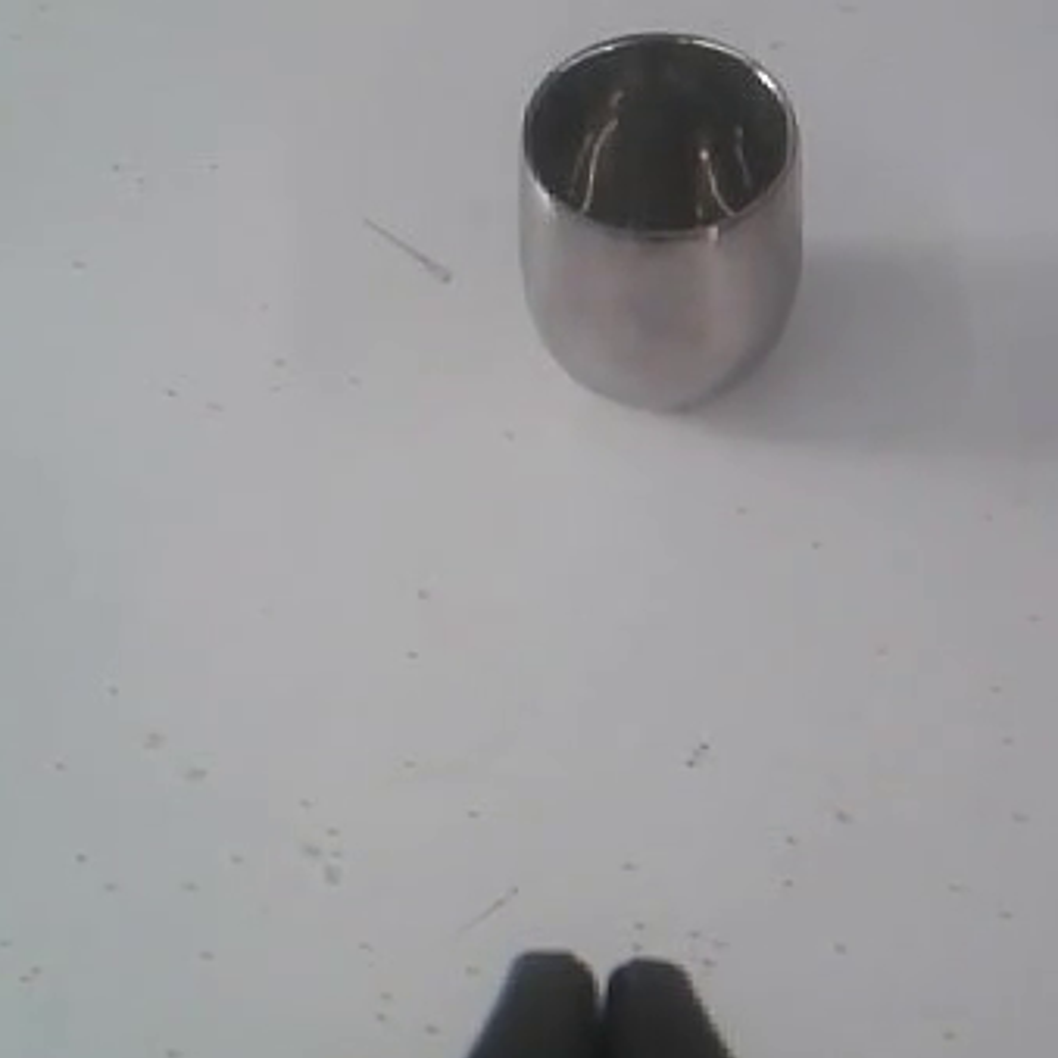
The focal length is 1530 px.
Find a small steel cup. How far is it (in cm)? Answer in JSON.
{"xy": [675, 188], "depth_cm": 42.9}
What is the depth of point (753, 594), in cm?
40.5
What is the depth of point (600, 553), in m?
0.414
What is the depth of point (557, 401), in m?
0.439
